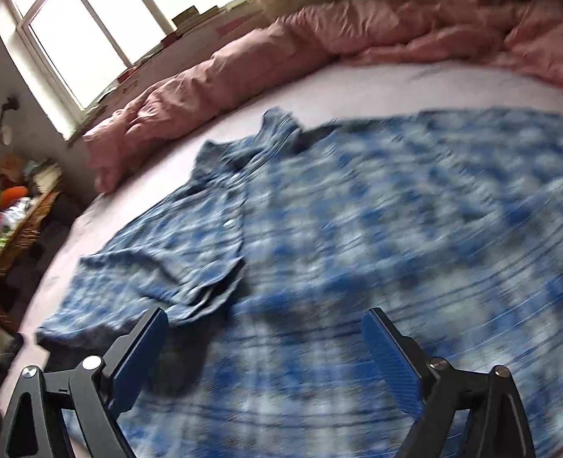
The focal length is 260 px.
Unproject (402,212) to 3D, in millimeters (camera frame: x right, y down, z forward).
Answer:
(95, -14, 184)

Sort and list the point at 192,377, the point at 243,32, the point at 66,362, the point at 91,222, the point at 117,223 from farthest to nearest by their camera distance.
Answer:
1. the point at 243,32
2. the point at 91,222
3. the point at 117,223
4. the point at 66,362
5. the point at 192,377

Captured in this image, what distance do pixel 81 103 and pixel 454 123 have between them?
5.601 feet

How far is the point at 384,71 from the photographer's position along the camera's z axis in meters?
0.442

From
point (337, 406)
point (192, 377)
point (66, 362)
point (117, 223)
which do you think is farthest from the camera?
point (117, 223)

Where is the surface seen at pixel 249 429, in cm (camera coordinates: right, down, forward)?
(-1.6, 11.4, 11.2)

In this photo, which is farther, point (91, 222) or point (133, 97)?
point (133, 97)

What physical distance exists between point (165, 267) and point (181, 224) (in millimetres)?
72

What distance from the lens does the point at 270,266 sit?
0.680 feet

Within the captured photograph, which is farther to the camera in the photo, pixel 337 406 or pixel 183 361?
pixel 183 361

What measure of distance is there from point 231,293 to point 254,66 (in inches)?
27.07

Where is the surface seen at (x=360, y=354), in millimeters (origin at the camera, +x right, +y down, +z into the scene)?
(44, 67, 122)

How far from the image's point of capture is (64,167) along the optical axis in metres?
1.056

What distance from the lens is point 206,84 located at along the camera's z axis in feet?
2.144

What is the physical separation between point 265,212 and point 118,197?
59.7 cm

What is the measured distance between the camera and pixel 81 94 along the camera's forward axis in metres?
0.984

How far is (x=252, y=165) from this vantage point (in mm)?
331

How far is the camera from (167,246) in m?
0.297

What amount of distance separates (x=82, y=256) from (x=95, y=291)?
6.63 inches

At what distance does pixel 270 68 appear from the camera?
25.21 inches

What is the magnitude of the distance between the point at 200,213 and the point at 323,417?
10.84 inches

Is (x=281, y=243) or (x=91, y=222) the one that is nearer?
(x=281, y=243)

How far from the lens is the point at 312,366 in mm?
128
